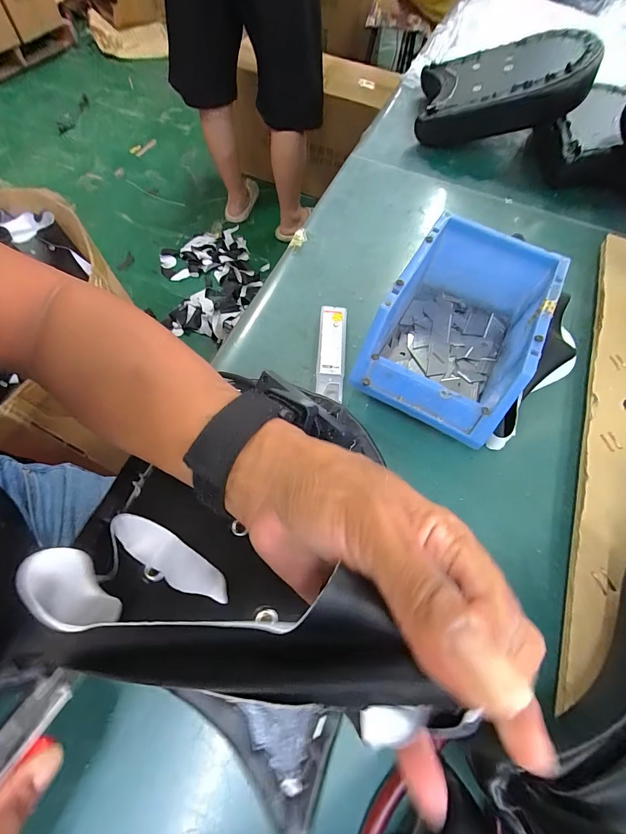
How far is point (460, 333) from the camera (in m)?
0.269
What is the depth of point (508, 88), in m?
0.470
